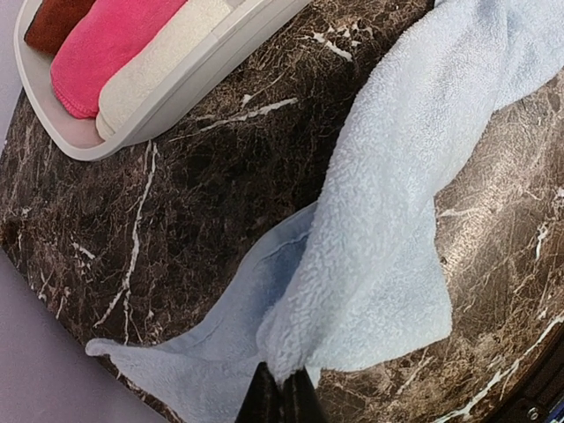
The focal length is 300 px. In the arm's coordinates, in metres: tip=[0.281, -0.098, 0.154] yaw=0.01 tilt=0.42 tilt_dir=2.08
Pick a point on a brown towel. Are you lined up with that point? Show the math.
Brown towel: at (57, 17)
Going straight down, the gripper lands at: (318, 271)
Gap right in the picture ≈ -0.229 m
Gap up in the picture ≈ 0.242 m
Picture right, in the arm's axes = (cos(yaw), sin(yaw)) = (cos(0.01), sin(0.01)) = (1.000, 0.010)
Picture up, in the arm's axes = (-sin(yaw), cos(yaw)) = (-0.010, 1.000)
Move = gap right × picture right + gap up × picture up = -0.229 × (1.000, 0.010) + 0.242 × (-0.010, 1.000) = (-0.231, 0.240) m
Target = tip + move = (0.281, -0.098) + (-0.231, 0.240) = (0.050, 0.142) m
Distance to move = √((-0.231)² + 0.240²) = 0.333 m
Lined up (within 0.02 m)? 0.333 ≥ 0.02, so no
